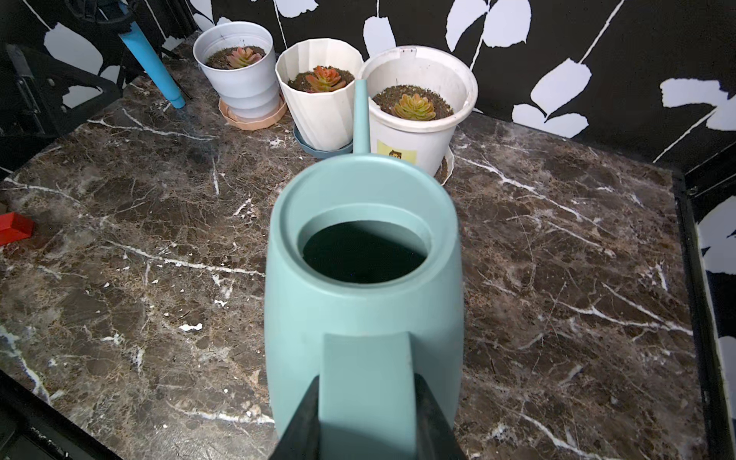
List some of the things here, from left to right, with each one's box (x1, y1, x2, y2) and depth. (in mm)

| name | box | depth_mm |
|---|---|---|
| blue tube | [119, 21, 185, 108] | 435 |
| white flower pot | [193, 21, 279, 119] | 450 |
| terracotta plant saucer | [219, 97, 287, 131] | 512 |
| succulent plant | [227, 47, 263, 69] | 462 |
| white flower pot | [276, 38, 363, 151] | 415 |
| succulent plant | [305, 66, 347, 93] | 427 |
| white flower pot | [356, 46, 478, 175] | 362 |
| succulent plant | [391, 94, 436, 121] | 377 |

